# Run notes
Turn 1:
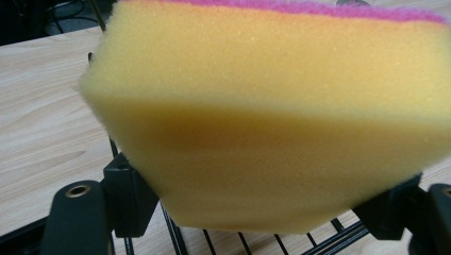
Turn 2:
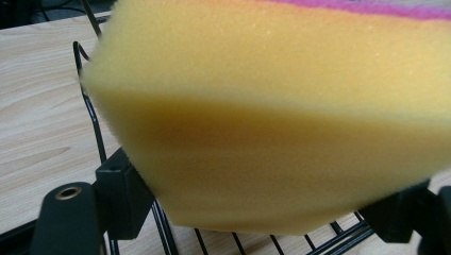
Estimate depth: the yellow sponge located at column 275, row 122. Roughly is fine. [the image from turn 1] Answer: 4 centimeters
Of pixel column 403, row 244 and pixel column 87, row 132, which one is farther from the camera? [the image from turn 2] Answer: pixel column 87, row 132
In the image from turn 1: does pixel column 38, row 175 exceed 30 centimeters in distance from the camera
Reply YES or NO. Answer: NO
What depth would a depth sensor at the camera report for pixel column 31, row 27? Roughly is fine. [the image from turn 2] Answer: 25 centimeters
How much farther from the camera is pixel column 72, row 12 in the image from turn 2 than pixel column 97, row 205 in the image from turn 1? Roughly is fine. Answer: 125 centimeters
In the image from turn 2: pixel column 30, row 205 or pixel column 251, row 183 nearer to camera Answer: pixel column 251, row 183
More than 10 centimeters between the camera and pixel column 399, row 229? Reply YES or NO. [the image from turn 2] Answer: NO
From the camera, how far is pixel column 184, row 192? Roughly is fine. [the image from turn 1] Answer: 7 centimeters
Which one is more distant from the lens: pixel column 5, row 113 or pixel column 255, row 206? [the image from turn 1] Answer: pixel column 5, row 113
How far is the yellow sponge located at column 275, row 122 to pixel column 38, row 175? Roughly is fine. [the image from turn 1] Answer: 22 centimeters
